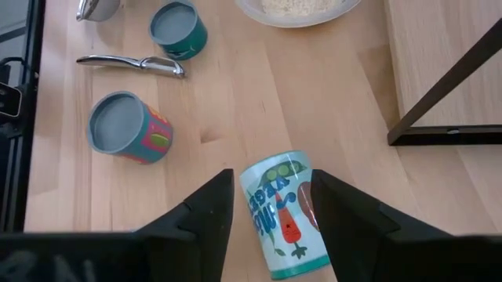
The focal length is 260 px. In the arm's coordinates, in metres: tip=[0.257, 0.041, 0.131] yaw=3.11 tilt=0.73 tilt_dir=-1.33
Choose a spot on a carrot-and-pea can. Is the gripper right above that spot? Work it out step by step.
Carrot-and-pea can: at (276, 178)
Going straight down, the gripper lands at: (291, 203)
Offset right in the picture: about -0.011 m
Offset up in the picture: about 0.019 m
Picture right, in the arm's axes = (cos(yaw), sin(yaw)) = (cos(3.11), sin(3.11)) = (-1.000, 0.032)
Picture up, in the arm's axes = (-sin(yaw), cos(yaw)) = (-0.032, -1.000)
Move = offset right * picture right + offset up * picture up = -0.011 * (-1.000, 0.032) + 0.019 * (-0.032, -1.000) = (0.010, -0.019) m
Goal = tip + move = (0.257, 0.041) + (0.010, -0.019) = (0.267, 0.022) m
Length of the move = sqrt(0.010^2 + (-0.019)^2) = 0.021 m
Lined up (within 0.02 m)? 0.021 >= 0.02, so no
